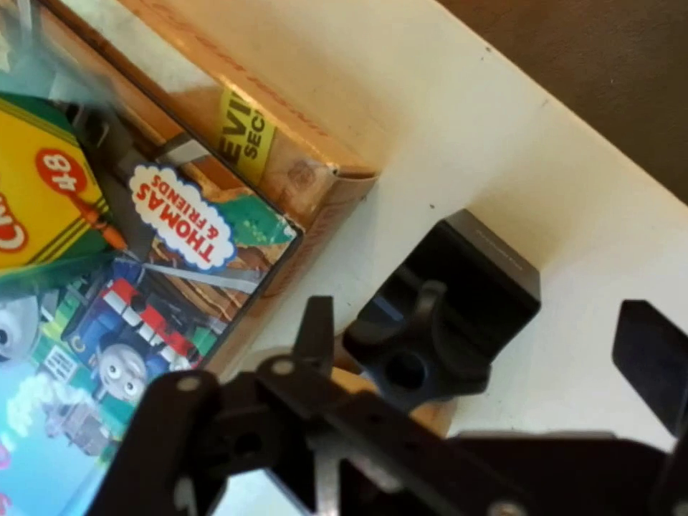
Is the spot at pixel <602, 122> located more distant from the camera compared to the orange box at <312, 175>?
Yes.
